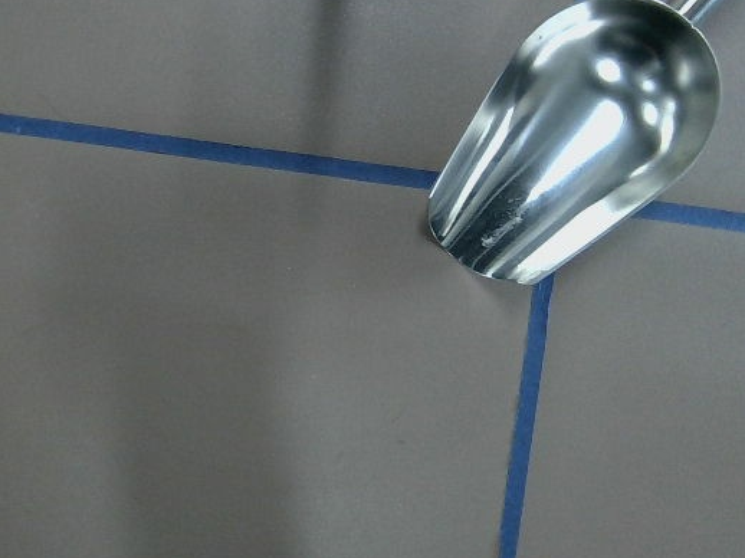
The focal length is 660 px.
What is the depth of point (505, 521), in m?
0.348
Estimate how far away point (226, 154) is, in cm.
35.4
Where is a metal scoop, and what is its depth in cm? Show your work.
Location: (600, 111)
Edge pixels: (555, 16), (675, 180)
Size in pixels = √((675 - 555)² + (180 - 16)²) = 203 px
Physical size ≈ 9.6 cm
Distance = focal length · physical size / size in pixels = 660 · 9.6 / 203 = 31.2 cm
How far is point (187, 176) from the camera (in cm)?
35.5
